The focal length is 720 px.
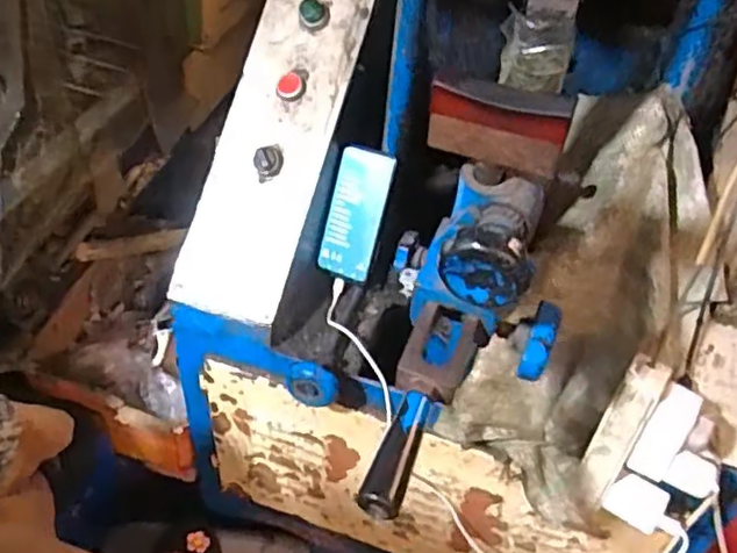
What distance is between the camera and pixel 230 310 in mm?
798

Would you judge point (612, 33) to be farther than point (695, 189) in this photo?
Yes

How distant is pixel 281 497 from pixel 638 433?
1.736 ft

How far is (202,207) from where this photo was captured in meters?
0.822

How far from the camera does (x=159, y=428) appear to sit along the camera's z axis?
39.74 inches

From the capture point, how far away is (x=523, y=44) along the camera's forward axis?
21.91 inches

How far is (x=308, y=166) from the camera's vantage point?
32.23 inches

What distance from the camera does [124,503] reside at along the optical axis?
1093 mm

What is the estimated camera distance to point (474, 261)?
0.427 metres

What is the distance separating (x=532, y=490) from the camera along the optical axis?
76.6 centimetres

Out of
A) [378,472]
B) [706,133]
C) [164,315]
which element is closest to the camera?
[378,472]

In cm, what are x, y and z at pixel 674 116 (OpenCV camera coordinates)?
(29.5, -15.4, 69.0)

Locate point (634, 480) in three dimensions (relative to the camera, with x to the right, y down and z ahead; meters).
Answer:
(0.260, 0.199, 0.702)

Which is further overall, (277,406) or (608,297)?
(277,406)

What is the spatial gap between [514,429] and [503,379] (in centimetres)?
5.7

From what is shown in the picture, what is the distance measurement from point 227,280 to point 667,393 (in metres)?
0.475

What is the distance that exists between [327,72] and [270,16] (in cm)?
10.6

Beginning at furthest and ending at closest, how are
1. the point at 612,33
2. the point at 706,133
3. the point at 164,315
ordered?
1. the point at 164,315
2. the point at 612,33
3. the point at 706,133

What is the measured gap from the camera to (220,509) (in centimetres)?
112.8

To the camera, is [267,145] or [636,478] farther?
[267,145]

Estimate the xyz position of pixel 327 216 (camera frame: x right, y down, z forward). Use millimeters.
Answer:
(-50, -73, 872)

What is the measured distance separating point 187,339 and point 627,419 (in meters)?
0.503

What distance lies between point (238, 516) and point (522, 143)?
880mm
